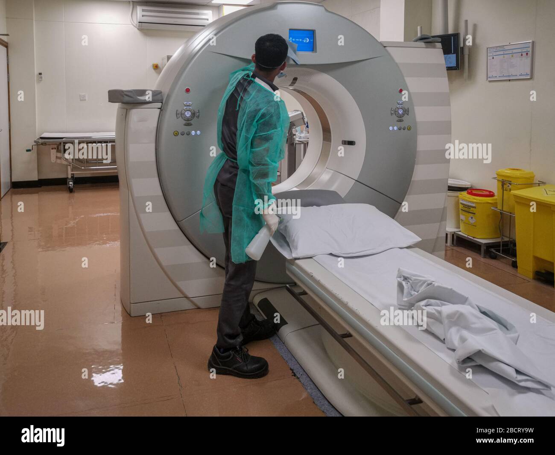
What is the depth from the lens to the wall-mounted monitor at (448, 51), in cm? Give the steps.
Edges: (447, 33), (447, 70)
Real size parallel to the image plane ≈ 29.1 cm
Apparent size = 70 − 33 = 37 px
Focal length ≈ 520 px
Depth = focal length × real size / apparent size = 520 × 29.1 / 37 = 409.0 cm
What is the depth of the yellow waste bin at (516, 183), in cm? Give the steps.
Edges: (512, 168), (512, 213)
Real size parallel to the image plane ≈ 32.0 cm
Apparent size = 213 − 168 = 45 px
Depth = focal length × real size / apparent size = 520 × 32.0 / 45 = 369.8 cm
